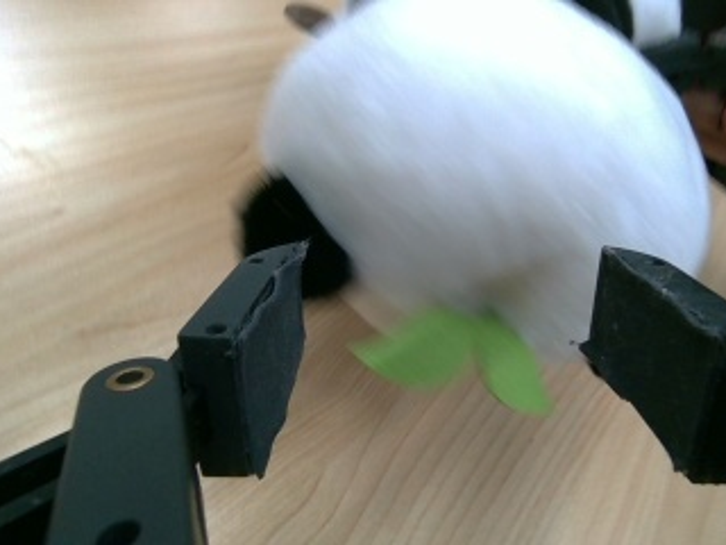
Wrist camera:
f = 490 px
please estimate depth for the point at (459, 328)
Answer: Its depth is about 15.9 centimetres.
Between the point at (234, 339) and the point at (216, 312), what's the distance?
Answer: It's about 0.9 centimetres.
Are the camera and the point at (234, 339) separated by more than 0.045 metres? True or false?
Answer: true
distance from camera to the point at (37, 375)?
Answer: The point at (37, 375) sits about 17.2 centimetres away.
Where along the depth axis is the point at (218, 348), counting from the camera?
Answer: Around 7.1 centimetres.
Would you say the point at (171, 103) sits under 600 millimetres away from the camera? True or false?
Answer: true
